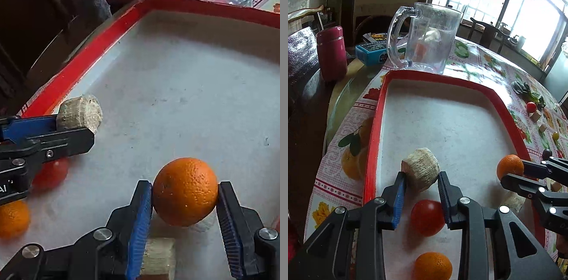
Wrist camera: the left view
For the pale chunk located at <159, 261> and the spot at <3, 5>, which is farther from the camera? The spot at <3, 5>.
For the spot at <93, 89> and the spot at <223, 50>, which is farther from the camera? The spot at <93, 89>.
For the spot at <181, 63> and the spot at <138, 46>, which is farther from the camera? The spot at <138, 46>.
I'd like the distance from the camera to the spot at <24, 160>. 0.117 m.
Work out how far the spot at <170, 255> is from the camera's viewpoint. 0.107 m.
